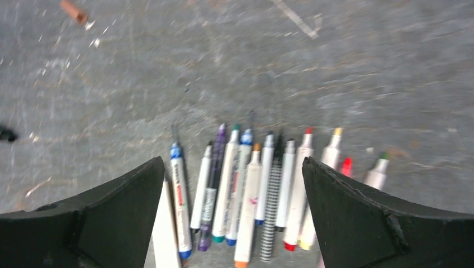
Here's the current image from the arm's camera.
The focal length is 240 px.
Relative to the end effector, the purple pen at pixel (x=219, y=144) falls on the left.
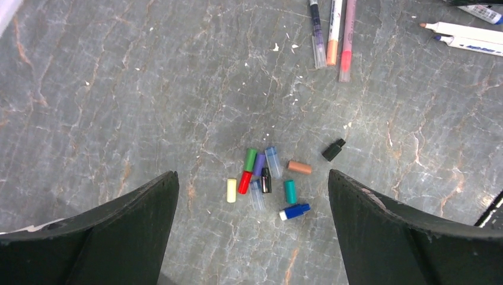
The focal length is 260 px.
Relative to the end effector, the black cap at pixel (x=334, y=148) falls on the right.
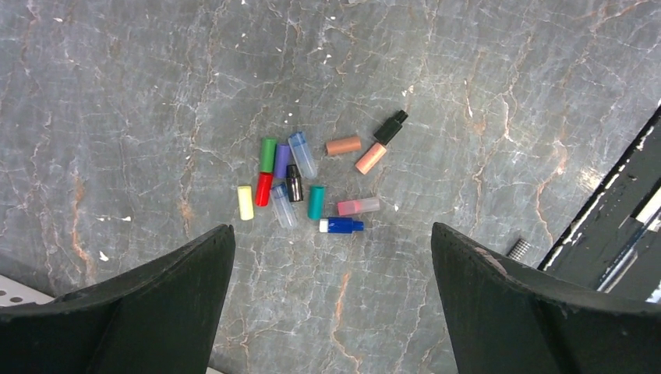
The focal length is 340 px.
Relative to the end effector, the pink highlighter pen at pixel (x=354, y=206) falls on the right.
